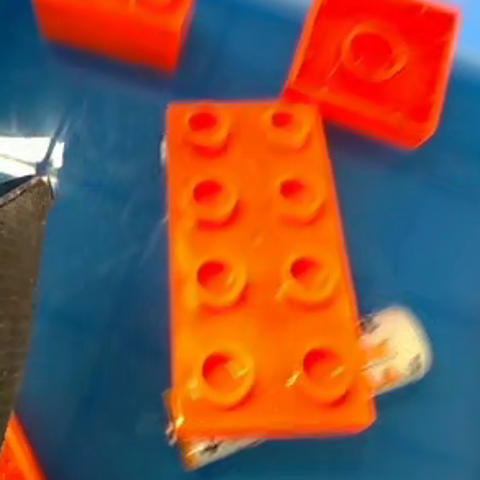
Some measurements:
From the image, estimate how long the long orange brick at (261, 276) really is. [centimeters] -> 6.4 cm
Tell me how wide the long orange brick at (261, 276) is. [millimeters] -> 32 mm
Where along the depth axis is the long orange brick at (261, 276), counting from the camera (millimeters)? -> 119 mm
